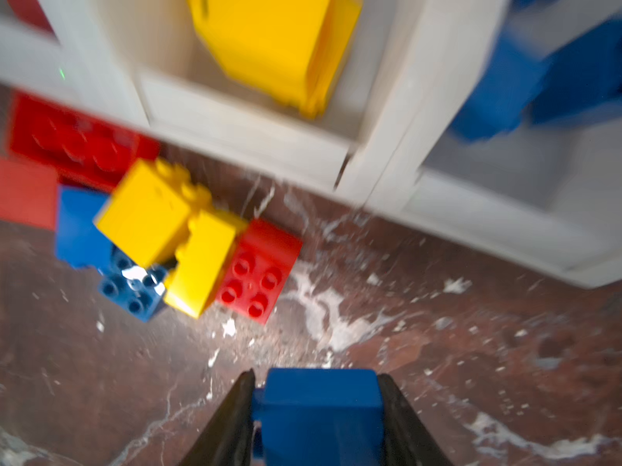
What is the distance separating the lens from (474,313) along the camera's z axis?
0.536ft

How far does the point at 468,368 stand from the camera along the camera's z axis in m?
0.17

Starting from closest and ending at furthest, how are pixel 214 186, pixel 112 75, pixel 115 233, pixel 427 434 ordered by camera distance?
pixel 427 434 → pixel 112 75 → pixel 115 233 → pixel 214 186

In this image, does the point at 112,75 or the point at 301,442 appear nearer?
the point at 301,442

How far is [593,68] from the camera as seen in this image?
0.11m

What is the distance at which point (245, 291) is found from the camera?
0.474 feet

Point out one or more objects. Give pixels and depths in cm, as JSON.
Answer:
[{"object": "blue brick", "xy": [319, 407], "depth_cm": 7.9}]

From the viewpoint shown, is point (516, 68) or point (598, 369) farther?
point (598, 369)

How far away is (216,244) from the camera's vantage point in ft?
0.42

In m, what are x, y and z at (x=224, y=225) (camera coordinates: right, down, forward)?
(-0.042, -0.003, 0.129)

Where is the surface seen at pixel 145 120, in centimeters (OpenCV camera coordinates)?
(-7.5, -4.8, 12.0)

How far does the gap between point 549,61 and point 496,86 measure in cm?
3.7

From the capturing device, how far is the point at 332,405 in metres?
0.08

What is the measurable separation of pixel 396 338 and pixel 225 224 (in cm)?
12.3

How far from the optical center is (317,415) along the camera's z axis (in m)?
0.08

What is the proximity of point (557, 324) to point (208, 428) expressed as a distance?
8.06 inches

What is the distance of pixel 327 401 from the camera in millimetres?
80

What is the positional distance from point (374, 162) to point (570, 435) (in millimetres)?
220
